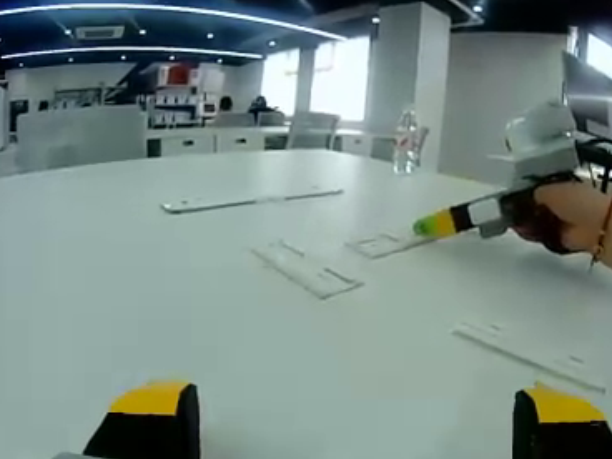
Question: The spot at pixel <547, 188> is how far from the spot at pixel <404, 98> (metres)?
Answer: 4.221 m

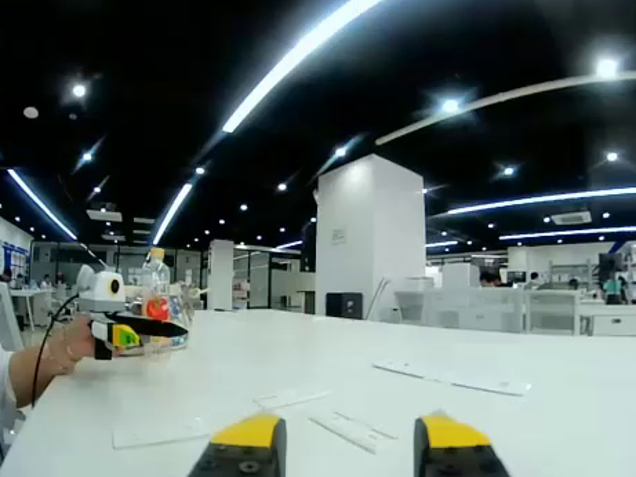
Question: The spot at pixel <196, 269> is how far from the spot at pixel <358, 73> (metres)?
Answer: 5.080 m

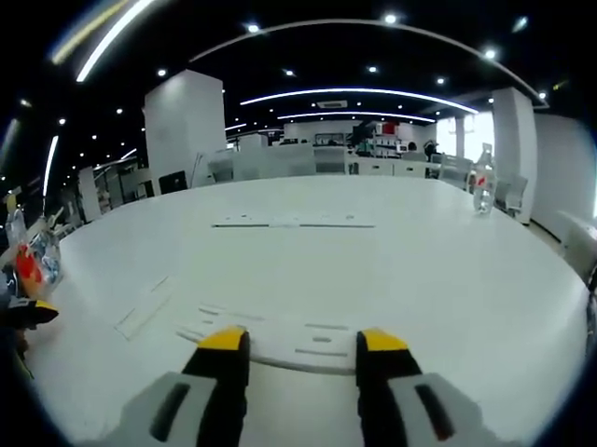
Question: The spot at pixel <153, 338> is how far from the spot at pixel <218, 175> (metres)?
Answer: 2.414 m

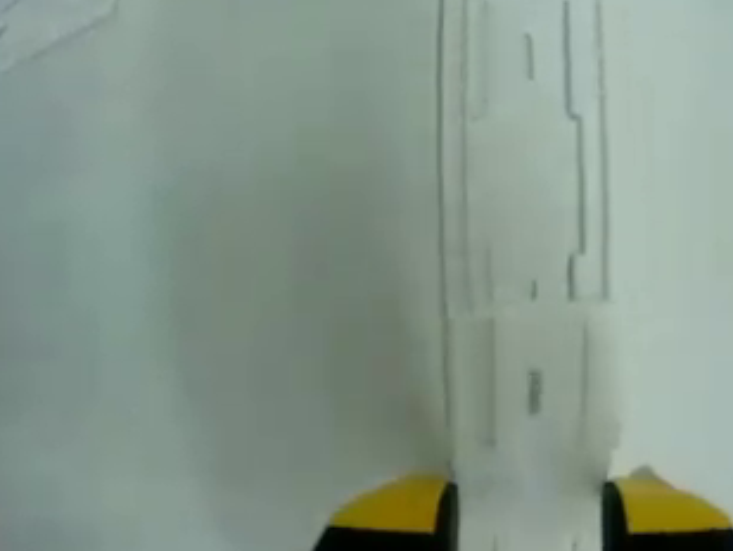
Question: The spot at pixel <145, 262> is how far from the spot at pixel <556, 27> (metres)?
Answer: 0.136 m

